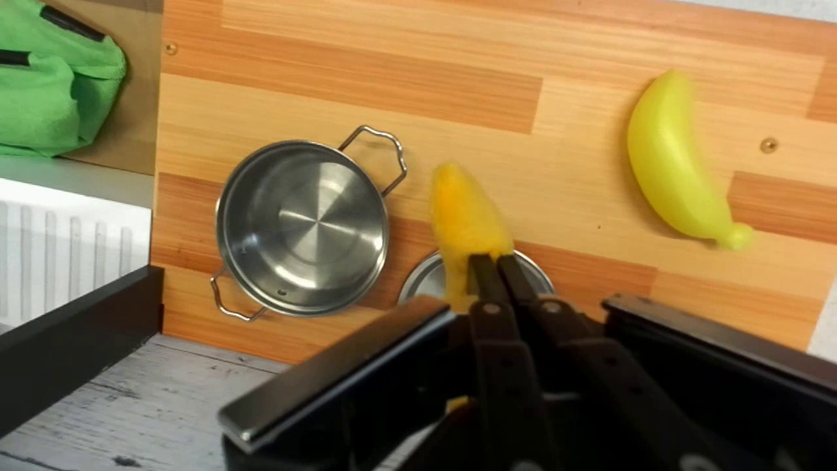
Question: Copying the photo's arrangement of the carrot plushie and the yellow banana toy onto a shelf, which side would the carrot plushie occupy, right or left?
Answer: left

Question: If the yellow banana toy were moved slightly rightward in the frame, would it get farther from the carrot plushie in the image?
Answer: yes

